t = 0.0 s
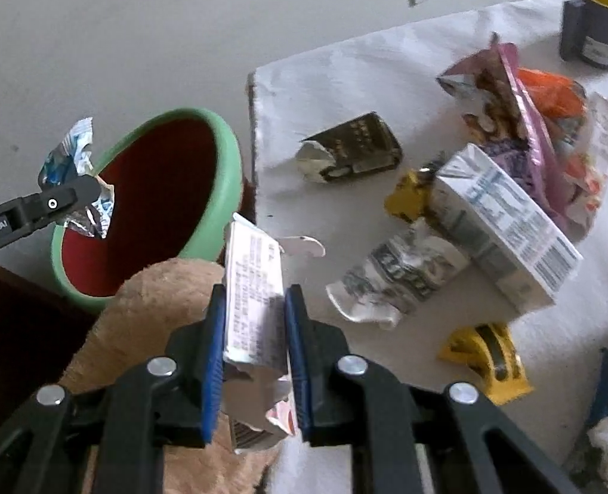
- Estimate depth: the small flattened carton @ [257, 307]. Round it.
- 5 inches
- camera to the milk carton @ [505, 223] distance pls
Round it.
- 8 inches
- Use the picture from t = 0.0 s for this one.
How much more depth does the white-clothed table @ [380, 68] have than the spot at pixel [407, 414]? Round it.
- 12 inches
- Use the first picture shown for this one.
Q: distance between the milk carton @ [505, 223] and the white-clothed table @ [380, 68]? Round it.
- 10 inches
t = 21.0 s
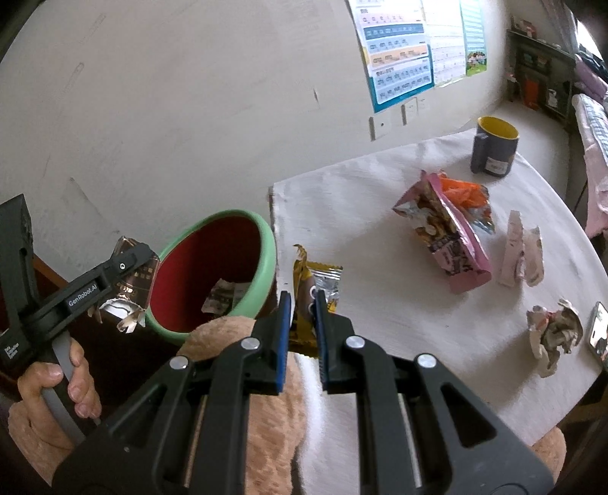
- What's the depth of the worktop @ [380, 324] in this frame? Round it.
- 9 inches
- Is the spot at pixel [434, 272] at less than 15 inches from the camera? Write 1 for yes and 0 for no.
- 1
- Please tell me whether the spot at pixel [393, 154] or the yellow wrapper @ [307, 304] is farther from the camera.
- the spot at pixel [393, 154]
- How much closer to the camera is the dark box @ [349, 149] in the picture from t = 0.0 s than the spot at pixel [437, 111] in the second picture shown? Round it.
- 19 inches
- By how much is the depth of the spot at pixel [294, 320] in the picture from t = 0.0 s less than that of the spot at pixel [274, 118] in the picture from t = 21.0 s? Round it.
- 15 inches
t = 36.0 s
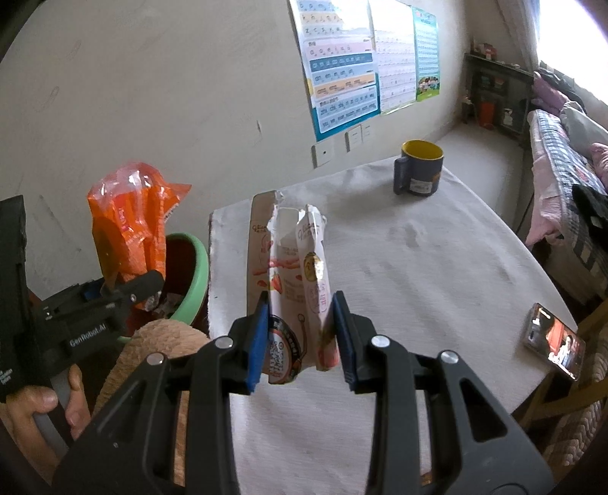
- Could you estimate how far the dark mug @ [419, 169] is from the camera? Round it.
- 14 inches
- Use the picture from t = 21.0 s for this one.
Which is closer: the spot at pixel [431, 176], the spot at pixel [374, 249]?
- the spot at pixel [431, 176]
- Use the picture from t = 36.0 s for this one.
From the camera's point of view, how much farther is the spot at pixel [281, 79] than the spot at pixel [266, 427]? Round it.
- 14 inches
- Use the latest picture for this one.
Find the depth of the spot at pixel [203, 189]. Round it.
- 23 inches
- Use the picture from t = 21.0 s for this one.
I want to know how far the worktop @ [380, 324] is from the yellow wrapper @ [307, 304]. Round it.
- 6 inches
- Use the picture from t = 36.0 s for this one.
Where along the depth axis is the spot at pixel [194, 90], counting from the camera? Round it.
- 17 inches
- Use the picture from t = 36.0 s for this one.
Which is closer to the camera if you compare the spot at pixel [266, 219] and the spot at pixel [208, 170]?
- the spot at pixel [266, 219]
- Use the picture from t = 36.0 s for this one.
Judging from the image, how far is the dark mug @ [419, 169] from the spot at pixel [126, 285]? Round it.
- 17 inches
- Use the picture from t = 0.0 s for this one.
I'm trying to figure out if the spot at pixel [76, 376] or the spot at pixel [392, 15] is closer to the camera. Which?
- the spot at pixel [76, 376]
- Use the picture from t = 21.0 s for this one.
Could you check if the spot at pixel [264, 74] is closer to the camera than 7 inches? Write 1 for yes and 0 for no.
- 0
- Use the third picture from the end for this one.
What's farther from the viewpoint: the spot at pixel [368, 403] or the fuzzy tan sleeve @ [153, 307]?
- the fuzzy tan sleeve @ [153, 307]
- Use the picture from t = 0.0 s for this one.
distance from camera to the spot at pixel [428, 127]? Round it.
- 12 inches
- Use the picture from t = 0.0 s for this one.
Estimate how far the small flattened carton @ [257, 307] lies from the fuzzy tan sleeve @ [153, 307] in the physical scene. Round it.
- 4 inches
